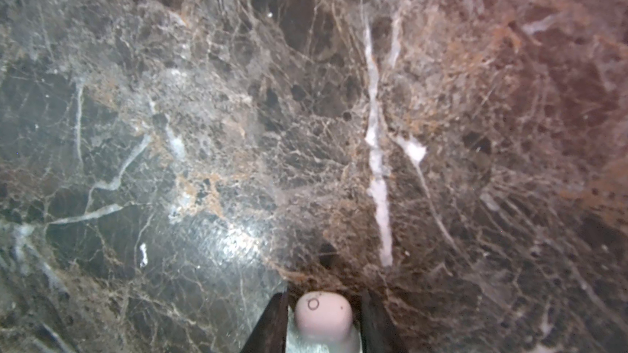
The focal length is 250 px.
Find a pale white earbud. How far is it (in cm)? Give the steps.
Location: (323, 310)
Endpoints: (302, 335), (352, 321)
Size in the image = √((352 − 302)² + (335 − 321)²) = 52 px
True size ≈ 1.9 cm
Distance = focal length × true size ÷ size in the image = 250 × 1.9 ÷ 52 = 9.1 cm
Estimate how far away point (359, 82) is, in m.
0.096
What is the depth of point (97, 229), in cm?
12.0
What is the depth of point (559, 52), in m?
0.083
